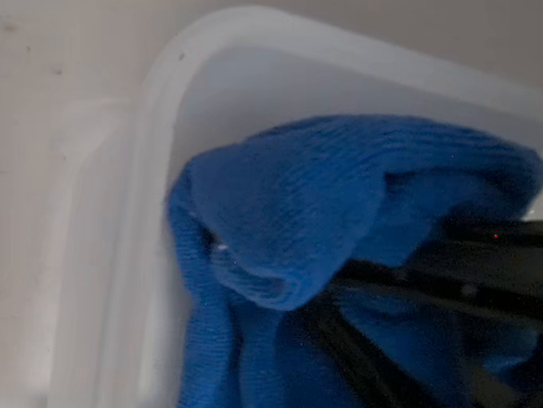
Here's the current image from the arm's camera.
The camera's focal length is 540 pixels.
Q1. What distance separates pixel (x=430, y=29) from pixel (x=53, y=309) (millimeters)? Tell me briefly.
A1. Best guess: 143 mm.

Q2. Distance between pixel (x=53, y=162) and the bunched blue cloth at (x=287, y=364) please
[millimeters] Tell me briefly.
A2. About 74 mm, straight-line.

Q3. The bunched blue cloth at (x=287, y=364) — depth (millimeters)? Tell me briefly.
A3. 129 mm or so.

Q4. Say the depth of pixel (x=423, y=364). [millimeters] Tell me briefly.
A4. About 128 mm.

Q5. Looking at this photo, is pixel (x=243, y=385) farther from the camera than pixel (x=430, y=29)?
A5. nope

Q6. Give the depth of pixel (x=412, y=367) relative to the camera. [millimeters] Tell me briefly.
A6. Looks like 128 mm.

